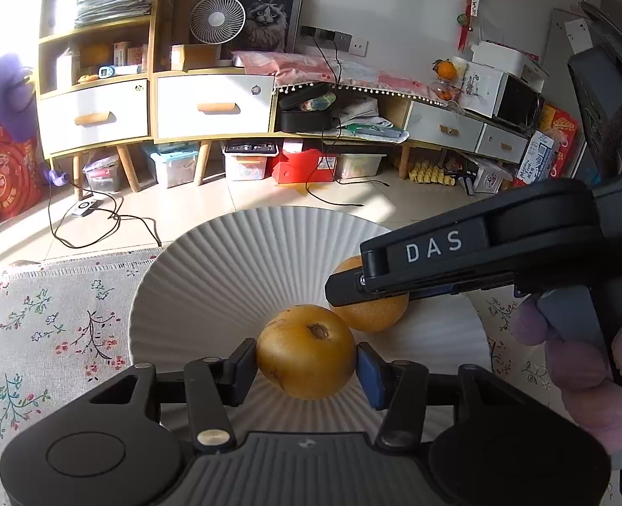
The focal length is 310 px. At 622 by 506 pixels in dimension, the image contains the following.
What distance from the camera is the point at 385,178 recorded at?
127.7cm

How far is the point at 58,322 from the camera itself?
0.15m

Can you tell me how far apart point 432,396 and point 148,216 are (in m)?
0.90

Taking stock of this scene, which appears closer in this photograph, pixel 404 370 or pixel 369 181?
pixel 404 370

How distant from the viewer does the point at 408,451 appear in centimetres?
5.4

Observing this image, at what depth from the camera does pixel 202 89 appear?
777mm

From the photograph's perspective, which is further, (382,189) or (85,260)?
(382,189)

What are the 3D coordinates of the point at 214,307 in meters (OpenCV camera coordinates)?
(-0.057, 0.031, 0.175)

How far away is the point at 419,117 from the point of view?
42.71 inches

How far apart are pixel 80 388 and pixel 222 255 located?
0.408 feet

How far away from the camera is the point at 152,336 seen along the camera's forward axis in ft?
0.44

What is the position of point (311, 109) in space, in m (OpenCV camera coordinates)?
(0.004, -0.457, 0.919)

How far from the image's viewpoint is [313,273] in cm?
22.2

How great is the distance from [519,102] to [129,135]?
1.66 meters

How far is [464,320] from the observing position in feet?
0.59

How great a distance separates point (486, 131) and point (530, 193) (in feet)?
4.96

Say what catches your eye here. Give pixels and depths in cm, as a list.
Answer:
- golden-brown round fruit (305, 345): 12.8 cm
- white ribbed plate (215, 273): 19.0 cm

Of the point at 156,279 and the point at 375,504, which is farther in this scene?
the point at 156,279
